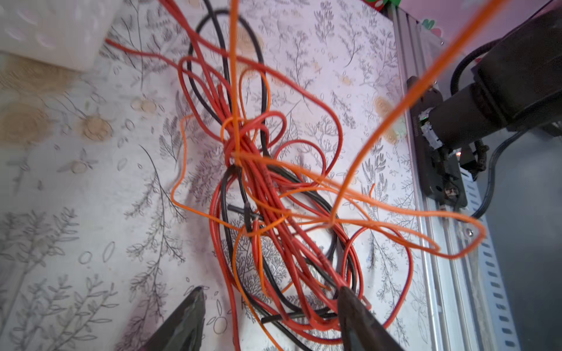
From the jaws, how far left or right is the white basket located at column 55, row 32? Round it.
left 14 centimetres

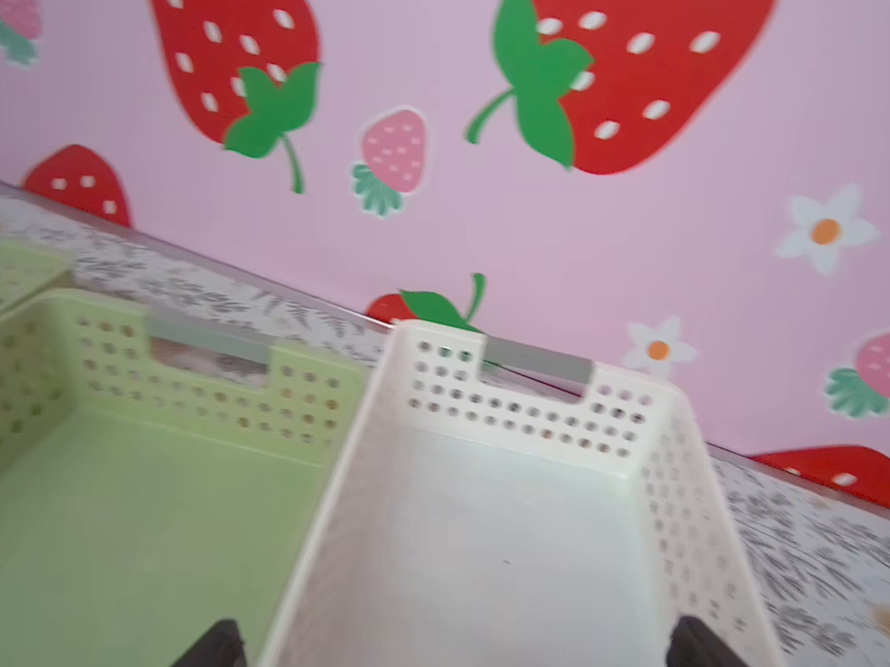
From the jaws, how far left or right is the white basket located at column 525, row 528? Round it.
right 5 centimetres

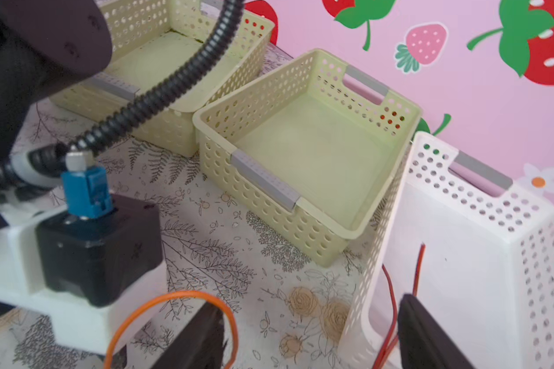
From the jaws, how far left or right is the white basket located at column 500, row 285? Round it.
right 25 centimetres

